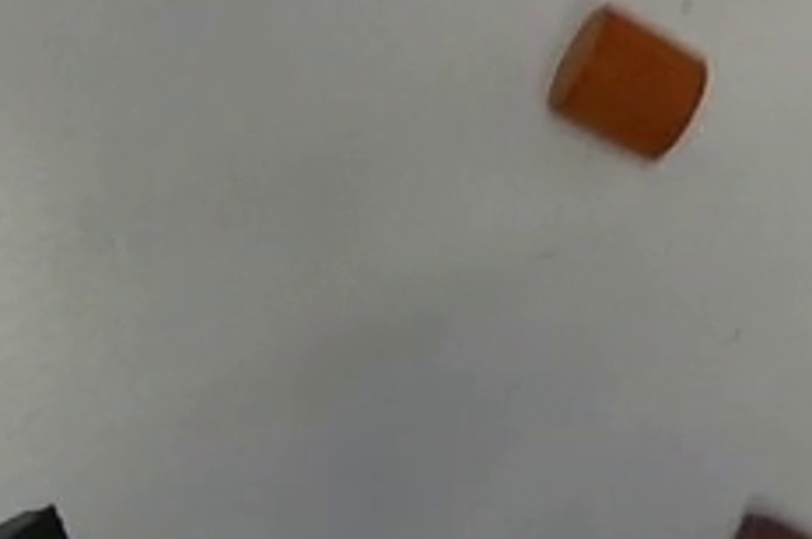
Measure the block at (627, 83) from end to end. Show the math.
Actual span ≈ 3.3 cm
Opposite edges: (570, 52), (690, 117)
Apparent span = √((690 − 570)² + (117 − 52)²) = 136 px
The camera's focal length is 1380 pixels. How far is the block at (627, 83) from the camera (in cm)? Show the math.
Depth = focal length × actual span / apparent span = 1380 × 3.3 / 136 = 33.5 cm
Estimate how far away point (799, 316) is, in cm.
37.2
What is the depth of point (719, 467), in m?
0.366
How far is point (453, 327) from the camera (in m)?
0.345
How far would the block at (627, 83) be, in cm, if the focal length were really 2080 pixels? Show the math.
Depth = focal length × actual span / apparent span = 2080 × 3.3 / 136 = 50.5 cm
